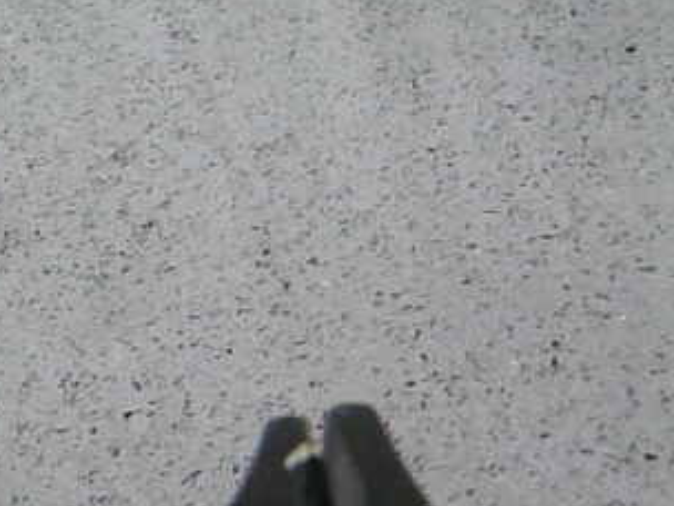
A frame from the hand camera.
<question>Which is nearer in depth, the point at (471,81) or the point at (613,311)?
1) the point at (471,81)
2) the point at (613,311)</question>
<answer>2</answer>
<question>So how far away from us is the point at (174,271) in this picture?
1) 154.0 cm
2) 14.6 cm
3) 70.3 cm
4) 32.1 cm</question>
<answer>4</answer>
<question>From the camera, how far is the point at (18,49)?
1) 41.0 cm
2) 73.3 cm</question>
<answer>1</answer>
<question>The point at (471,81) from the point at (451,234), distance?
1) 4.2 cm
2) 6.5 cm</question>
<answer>2</answer>
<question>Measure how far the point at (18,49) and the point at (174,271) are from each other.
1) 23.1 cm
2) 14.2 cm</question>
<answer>2</answer>
